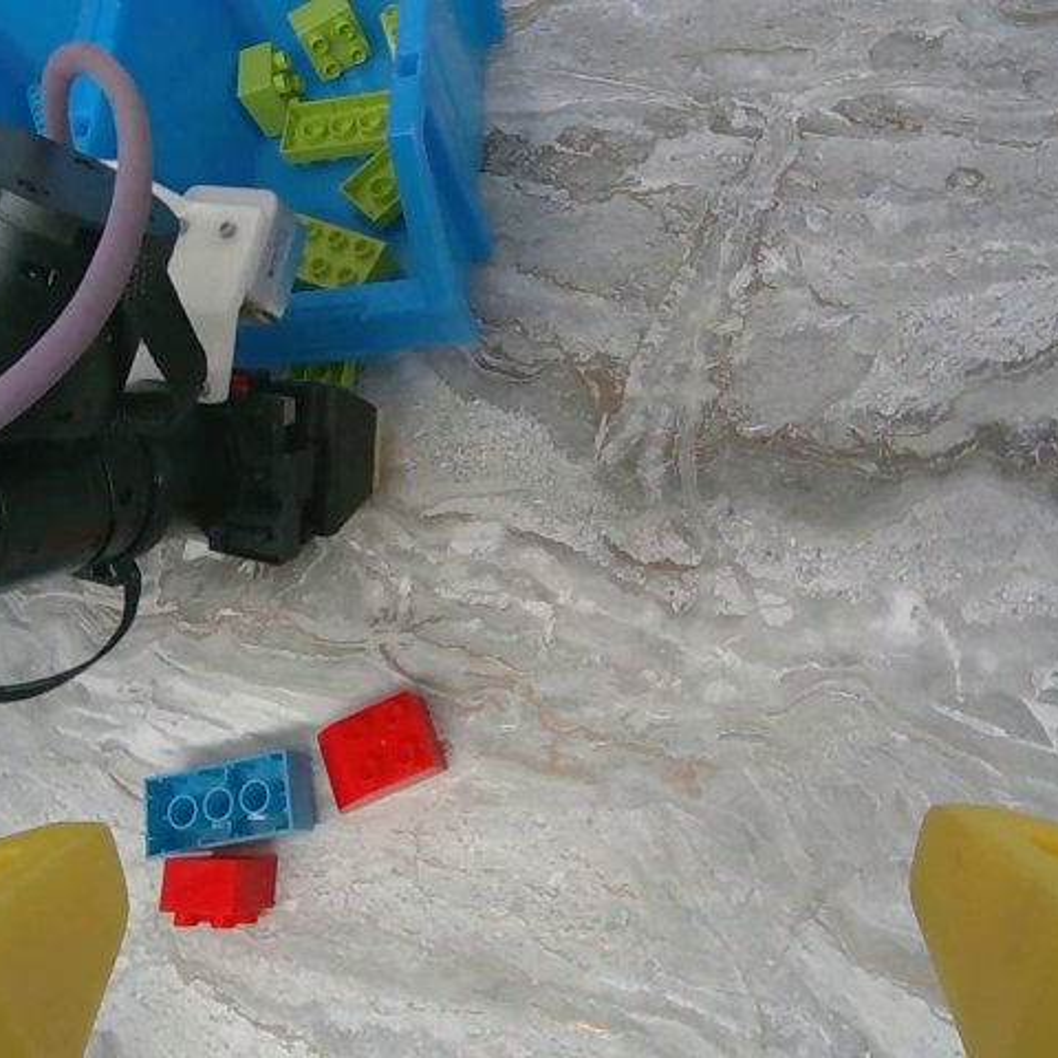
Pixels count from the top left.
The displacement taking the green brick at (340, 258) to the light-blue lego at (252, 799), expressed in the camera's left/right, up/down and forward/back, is 2cm left, 24cm down and 7cm back.
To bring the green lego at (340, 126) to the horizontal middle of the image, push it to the right.
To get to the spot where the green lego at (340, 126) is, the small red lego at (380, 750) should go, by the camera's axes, 4cm left, 30cm up and 12cm forward.
